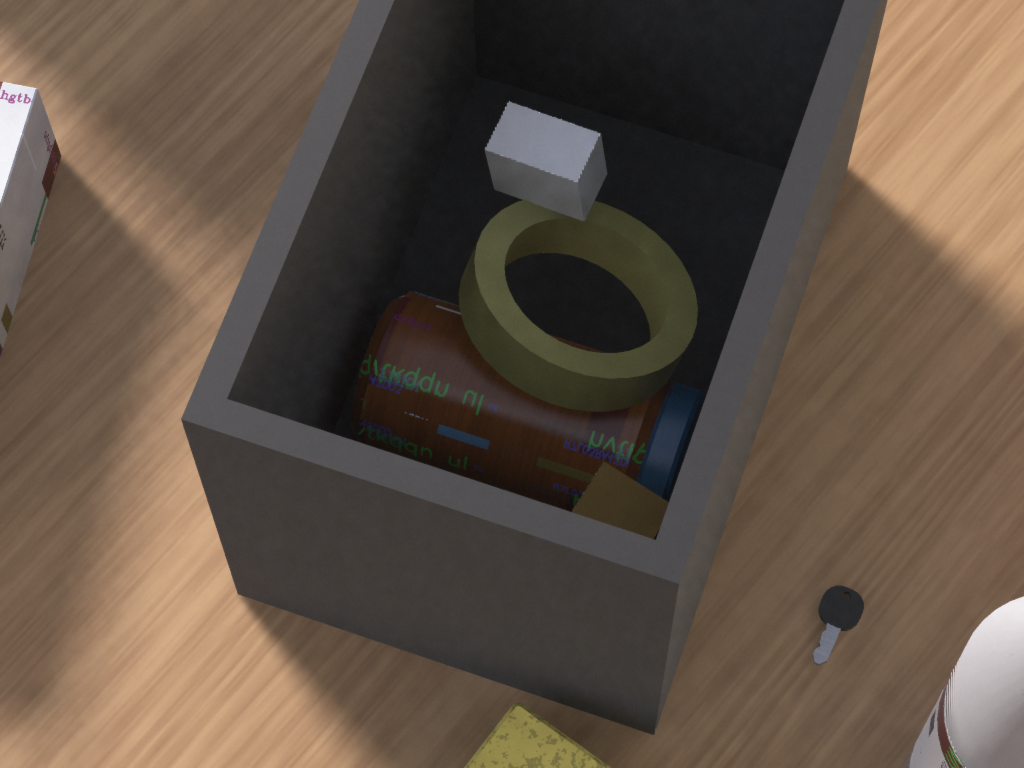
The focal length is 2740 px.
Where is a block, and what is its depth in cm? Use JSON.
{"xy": [546, 161], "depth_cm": 118.5}
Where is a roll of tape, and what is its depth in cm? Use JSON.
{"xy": [558, 360], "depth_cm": 116.8}
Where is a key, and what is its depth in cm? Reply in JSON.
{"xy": [836, 618], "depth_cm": 124.1}
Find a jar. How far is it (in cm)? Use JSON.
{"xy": [500, 423], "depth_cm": 120.4}
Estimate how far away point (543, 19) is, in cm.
127.3
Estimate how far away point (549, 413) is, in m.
1.20
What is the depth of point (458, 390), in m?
1.21
